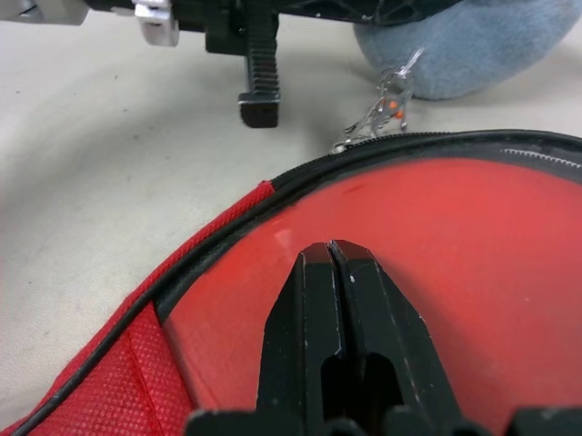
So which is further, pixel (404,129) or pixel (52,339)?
pixel (404,129)
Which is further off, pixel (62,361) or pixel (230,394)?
pixel (62,361)
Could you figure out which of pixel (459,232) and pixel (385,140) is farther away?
pixel (385,140)
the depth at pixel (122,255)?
around 0.134 m
